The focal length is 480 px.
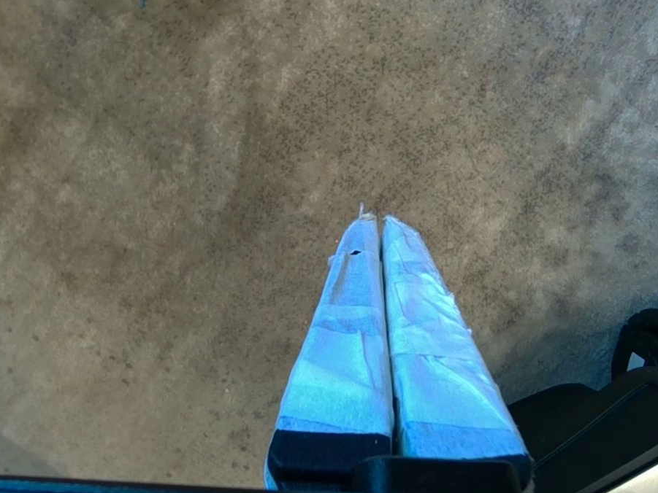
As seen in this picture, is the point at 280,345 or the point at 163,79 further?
the point at 280,345

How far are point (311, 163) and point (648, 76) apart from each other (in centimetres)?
34.7

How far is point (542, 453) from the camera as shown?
347 mm

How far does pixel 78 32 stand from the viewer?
46.8 cm

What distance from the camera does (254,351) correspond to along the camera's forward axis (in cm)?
53.1

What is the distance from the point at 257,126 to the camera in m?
0.48

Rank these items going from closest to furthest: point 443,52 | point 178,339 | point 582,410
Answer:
point 582,410
point 443,52
point 178,339

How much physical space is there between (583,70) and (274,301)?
39.5cm

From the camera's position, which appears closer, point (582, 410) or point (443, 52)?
point (582, 410)

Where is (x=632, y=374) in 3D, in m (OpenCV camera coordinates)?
(0.226, 0.096, 0.345)

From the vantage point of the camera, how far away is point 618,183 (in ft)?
1.60

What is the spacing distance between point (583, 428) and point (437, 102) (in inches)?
12.58

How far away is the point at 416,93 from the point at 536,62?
0.12 metres

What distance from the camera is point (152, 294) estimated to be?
520mm

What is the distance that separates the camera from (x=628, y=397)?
1.081ft

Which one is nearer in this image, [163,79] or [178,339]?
[163,79]

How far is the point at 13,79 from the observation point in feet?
1.57

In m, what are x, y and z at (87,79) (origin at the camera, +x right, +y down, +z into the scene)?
(-0.243, -0.167, 0.476)

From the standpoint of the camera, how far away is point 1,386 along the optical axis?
545 millimetres

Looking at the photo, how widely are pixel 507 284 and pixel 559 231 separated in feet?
0.25

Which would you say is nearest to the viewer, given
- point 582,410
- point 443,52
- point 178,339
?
point 582,410

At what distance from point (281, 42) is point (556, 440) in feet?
1.40

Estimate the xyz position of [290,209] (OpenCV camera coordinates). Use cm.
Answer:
(-4.1, -3.8, 50.0)
